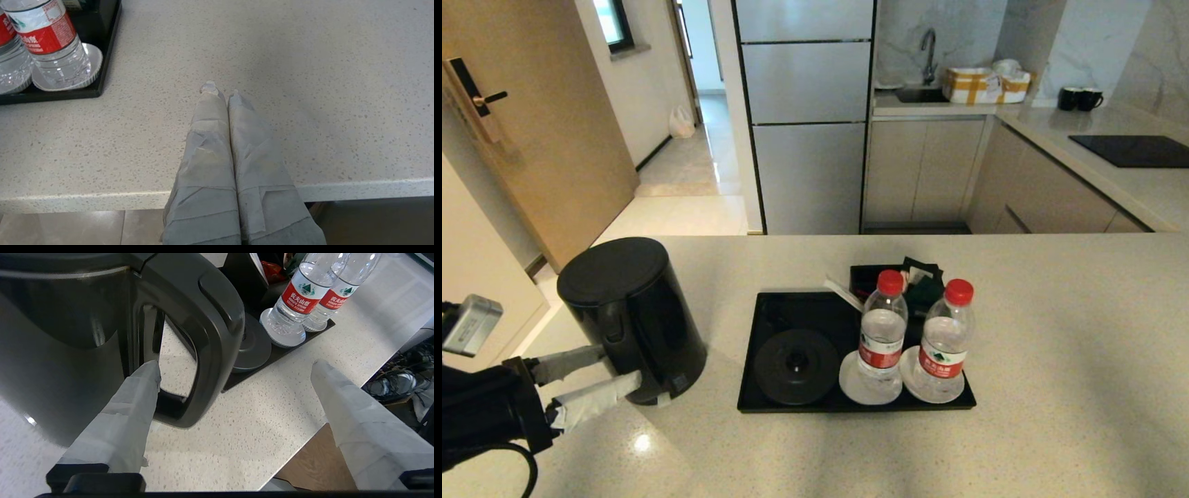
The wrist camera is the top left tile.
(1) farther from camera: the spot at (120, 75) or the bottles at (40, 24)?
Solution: the spot at (120, 75)
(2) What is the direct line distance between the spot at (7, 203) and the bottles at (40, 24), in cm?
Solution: 19.1 centimetres
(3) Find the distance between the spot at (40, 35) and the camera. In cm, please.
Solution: 32.7 centimetres
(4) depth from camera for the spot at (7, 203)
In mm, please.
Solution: 277 millimetres
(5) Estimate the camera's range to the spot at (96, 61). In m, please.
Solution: 0.379 metres
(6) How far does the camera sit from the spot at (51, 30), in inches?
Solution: 13.0 inches
